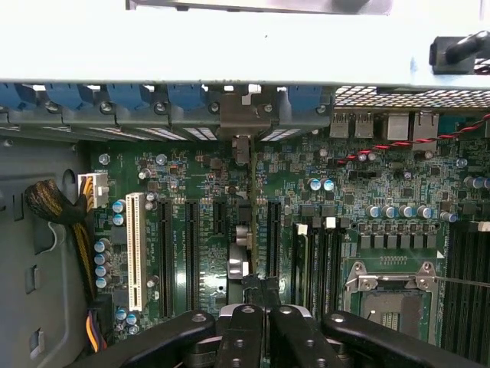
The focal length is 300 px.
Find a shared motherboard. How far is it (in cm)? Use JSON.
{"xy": [351, 235], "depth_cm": 23.3}
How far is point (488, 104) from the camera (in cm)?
18.5
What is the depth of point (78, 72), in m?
0.072
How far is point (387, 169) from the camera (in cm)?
22.9
